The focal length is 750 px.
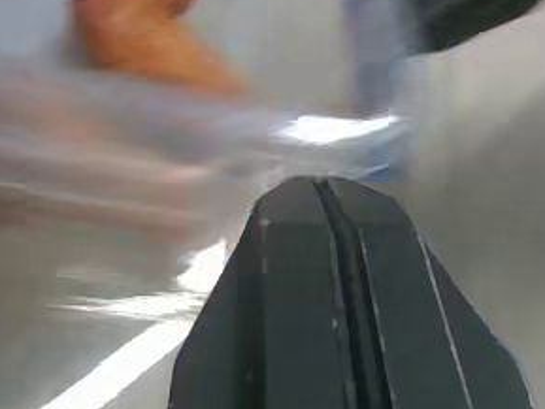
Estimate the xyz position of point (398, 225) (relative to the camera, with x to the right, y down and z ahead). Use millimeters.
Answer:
(13, 2, 77)

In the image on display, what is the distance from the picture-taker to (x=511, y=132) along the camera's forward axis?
0.248 m

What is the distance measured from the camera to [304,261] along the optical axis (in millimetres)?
70

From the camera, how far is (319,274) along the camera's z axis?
6.9 cm

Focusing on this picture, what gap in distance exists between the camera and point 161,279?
0.594ft

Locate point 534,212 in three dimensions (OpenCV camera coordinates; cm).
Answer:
(8.1, 0.2, 23.1)

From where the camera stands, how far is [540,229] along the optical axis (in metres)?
0.228

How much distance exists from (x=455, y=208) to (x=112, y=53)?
4.30 inches

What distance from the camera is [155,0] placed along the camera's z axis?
21.5cm

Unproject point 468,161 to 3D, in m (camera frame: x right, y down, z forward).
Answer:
(0.062, -0.014, 0.234)

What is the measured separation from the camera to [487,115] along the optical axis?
248 millimetres

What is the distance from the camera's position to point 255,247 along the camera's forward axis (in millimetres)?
73

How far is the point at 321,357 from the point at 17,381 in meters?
0.116

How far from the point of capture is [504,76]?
10.36 inches
